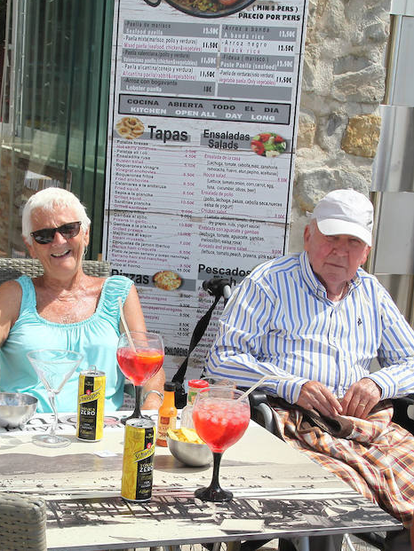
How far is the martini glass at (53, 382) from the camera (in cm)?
246.5
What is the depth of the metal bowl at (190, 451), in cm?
234.4
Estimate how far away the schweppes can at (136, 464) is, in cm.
208.8
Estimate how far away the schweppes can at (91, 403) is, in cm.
247.3
